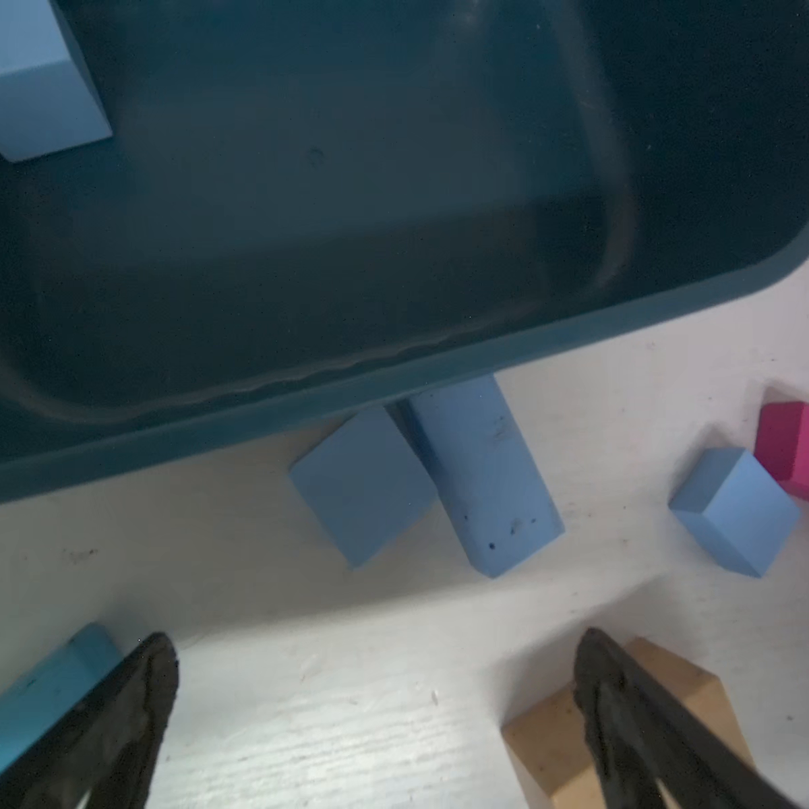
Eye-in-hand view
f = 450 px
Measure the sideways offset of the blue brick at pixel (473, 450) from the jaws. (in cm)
right by 2.9 centimetres
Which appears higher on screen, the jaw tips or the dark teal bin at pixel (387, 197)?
the dark teal bin at pixel (387, 197)
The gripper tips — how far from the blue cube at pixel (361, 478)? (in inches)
~1.5 inches
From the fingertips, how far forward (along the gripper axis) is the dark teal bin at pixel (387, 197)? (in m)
~0.104 metres
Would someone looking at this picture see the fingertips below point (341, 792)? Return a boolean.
false
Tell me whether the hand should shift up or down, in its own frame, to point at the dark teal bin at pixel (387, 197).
up
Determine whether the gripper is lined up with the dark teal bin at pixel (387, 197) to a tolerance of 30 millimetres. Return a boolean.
false
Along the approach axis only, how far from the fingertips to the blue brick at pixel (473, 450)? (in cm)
~5.4 centimetres
